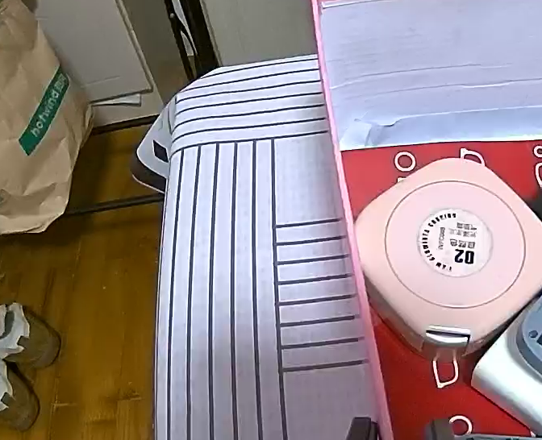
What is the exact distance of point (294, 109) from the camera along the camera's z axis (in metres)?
0.346

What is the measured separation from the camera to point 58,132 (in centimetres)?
102.2

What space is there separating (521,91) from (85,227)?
1116mm

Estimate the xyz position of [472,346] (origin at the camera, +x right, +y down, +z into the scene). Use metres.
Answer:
(0.076, 0.047, 0.215)

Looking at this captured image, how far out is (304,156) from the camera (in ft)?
1.056

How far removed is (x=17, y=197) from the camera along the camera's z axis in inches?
38.40

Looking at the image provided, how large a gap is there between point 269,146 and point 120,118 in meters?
1.123

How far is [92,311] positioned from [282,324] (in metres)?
0.939

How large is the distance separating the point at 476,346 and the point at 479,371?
12mm

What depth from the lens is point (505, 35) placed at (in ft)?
0.828

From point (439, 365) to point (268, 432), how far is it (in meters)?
0.076

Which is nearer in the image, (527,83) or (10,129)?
(527,83)

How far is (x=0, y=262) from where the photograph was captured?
4.119ft

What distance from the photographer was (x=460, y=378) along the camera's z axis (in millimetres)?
227

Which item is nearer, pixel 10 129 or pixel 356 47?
pixel 356 47

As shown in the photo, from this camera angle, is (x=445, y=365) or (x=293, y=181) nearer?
(x=445, y=365)

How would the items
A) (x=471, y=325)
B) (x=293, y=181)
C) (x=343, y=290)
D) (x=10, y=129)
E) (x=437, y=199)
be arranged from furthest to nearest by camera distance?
1. (x=10, y=129)
2. (x=293, y=181)
3. (x=343, y=290)
4. (x=437, y=199)
5. (x=471, y=325)

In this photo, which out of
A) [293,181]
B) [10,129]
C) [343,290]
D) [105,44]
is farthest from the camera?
[105,44]

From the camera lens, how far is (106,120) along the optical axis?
137.8cm

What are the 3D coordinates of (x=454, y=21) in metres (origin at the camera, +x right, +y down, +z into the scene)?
(0.077, -0.090, 0.248)

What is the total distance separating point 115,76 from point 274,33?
1.267ft

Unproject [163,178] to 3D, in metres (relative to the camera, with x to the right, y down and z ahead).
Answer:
(-0.082, -0.032, 0.454)

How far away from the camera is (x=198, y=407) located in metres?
0.251
